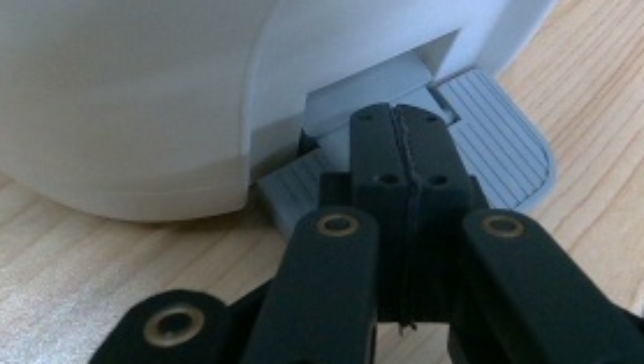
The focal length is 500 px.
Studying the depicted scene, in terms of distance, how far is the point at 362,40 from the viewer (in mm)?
88

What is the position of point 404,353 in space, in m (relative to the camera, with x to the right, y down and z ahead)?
(0.017, 0.036, 0.106)

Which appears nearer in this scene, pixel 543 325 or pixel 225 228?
pixel 543 325

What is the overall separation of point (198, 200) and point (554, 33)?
0.413ft

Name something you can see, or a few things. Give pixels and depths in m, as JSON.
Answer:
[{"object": "grey pedal", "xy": [483, 135], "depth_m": 0.115}]

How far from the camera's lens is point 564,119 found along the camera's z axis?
0.460 feet

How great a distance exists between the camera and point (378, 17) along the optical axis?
0.276ft

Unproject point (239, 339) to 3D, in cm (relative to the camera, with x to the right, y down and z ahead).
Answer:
(-1.0, 1.9, 6.3)

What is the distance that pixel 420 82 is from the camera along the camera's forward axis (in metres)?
0.12

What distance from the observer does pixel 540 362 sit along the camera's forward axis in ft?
0.17

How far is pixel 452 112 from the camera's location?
0.385 feet

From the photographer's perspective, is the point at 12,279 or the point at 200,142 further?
the point at 12,279

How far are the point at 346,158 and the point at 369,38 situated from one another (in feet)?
0.08

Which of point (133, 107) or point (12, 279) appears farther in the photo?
point (12, 279)

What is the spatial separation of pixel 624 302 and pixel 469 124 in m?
0.06

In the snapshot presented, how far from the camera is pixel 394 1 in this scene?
82 mm

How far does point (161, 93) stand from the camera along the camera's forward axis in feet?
0.22

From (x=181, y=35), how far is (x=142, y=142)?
25 millimetres
